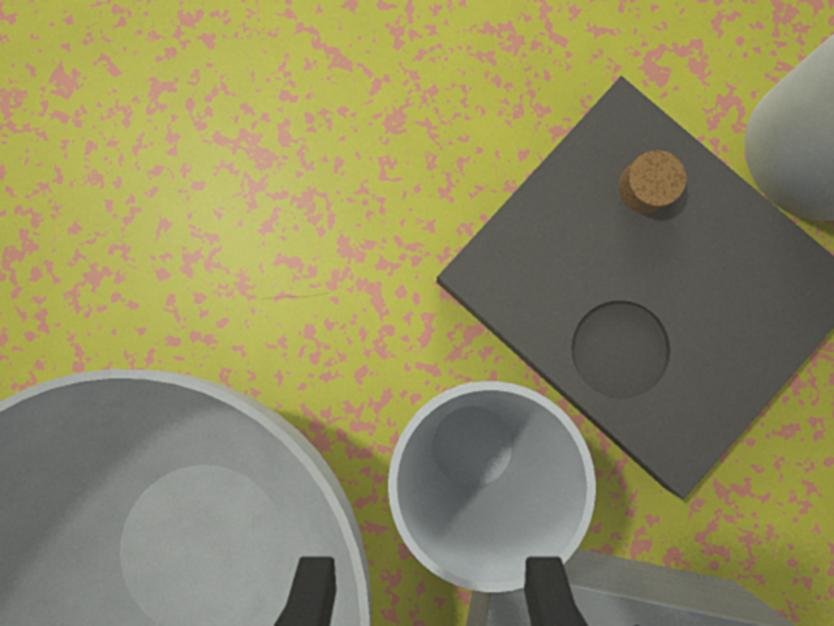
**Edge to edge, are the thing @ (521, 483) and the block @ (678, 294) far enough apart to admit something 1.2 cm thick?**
yes

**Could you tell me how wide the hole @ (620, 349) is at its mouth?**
4.8 cm

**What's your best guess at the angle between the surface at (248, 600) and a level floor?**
0°

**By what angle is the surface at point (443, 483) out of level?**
76°

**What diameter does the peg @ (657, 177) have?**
2.7 cm

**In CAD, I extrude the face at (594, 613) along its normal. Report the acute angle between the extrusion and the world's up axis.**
0°

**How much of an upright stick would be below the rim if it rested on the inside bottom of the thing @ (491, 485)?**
9.3 cm

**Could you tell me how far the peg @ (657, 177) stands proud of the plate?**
1.6 cm

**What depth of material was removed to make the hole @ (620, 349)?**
0.5 cm

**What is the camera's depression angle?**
86°

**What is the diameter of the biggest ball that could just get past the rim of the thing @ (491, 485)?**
6.9 cm

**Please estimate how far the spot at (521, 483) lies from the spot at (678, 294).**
12.1 cm

